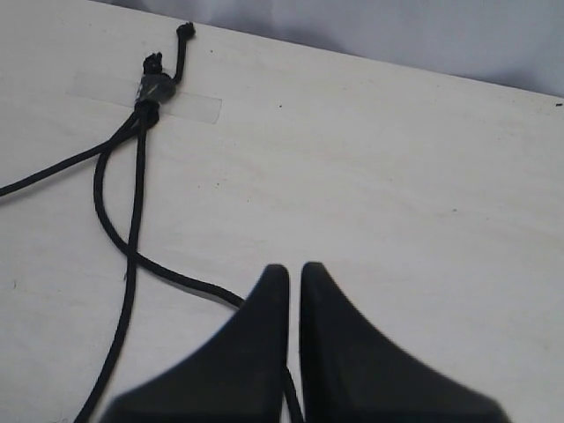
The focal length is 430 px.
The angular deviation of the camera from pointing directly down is 30°.
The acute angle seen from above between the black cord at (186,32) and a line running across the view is 87°.
